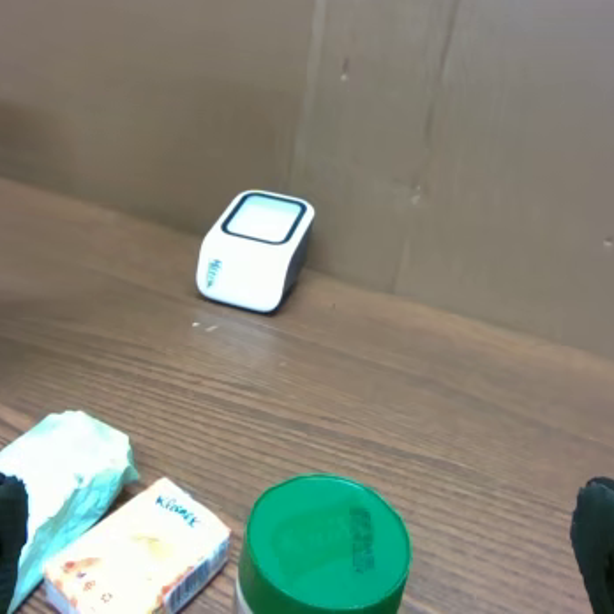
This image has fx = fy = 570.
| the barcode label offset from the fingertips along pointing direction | 12.3 cm |
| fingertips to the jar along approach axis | 8.3 cm |
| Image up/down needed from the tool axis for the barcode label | down |
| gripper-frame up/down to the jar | down 10.6 cm |
